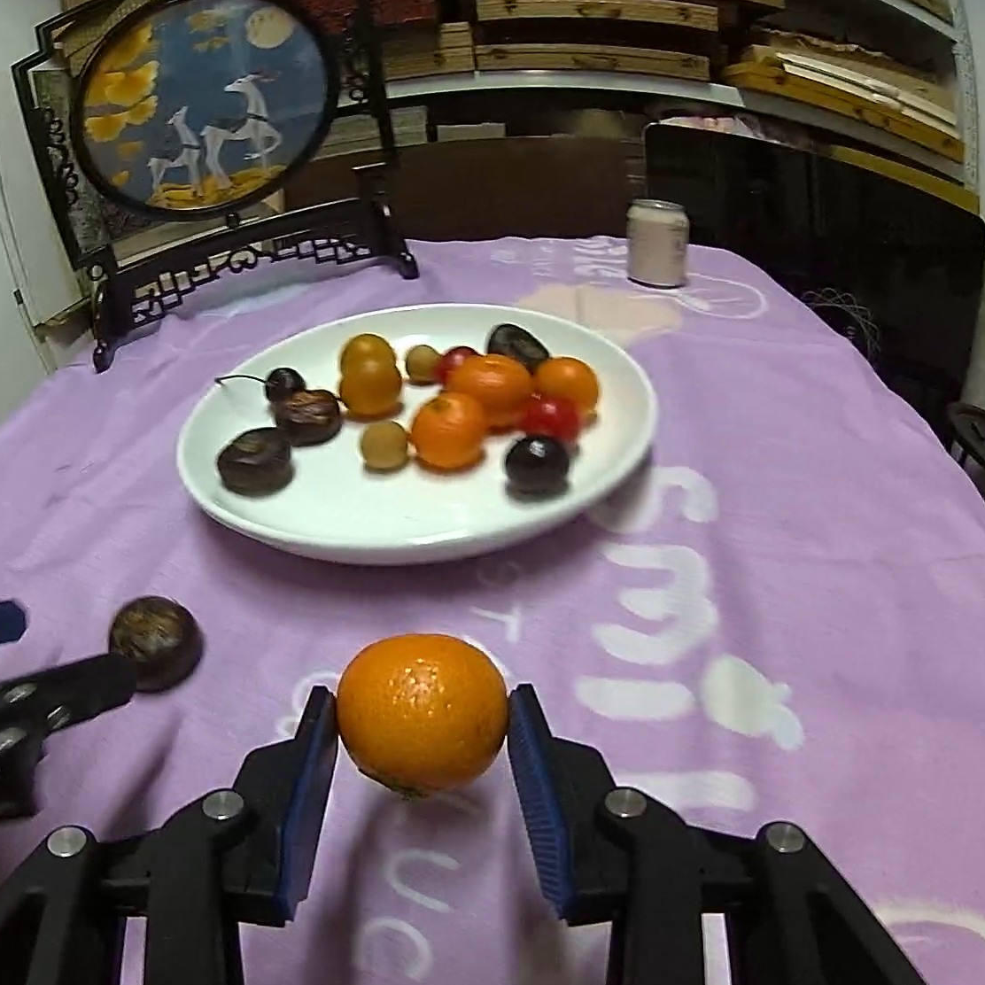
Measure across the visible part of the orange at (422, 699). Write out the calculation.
True size ≈ 3.5 cm
Endpoints: (422, 635), (422, 795)
Size in the image = 795 − 635 = 160 px
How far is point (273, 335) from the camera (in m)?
0.456
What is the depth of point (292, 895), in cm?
6.5
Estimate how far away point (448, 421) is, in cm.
25.1
